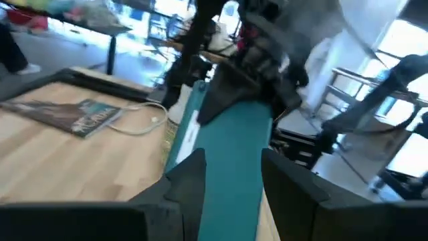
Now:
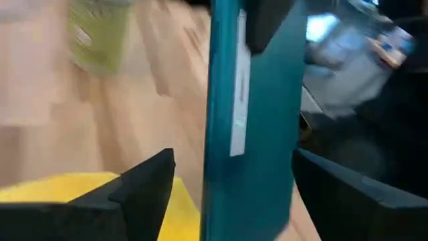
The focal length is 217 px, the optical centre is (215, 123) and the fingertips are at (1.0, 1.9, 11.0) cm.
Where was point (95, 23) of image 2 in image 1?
[174, 137]
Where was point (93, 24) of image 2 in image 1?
[172, 137]
